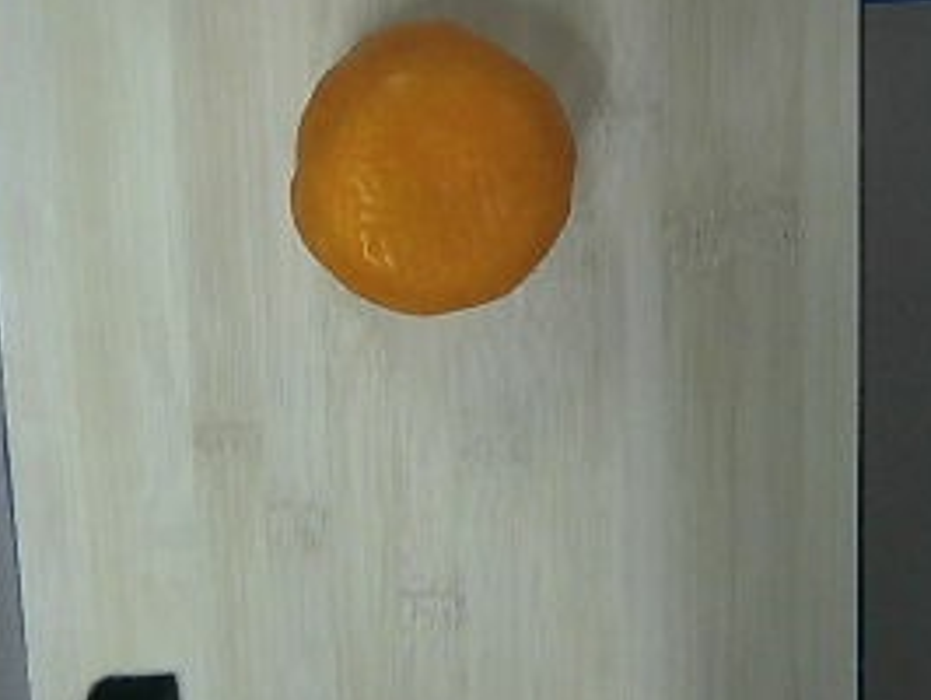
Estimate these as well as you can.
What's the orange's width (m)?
0.069 m
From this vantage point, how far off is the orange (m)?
0.383 m
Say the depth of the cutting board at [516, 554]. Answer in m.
0.471 m
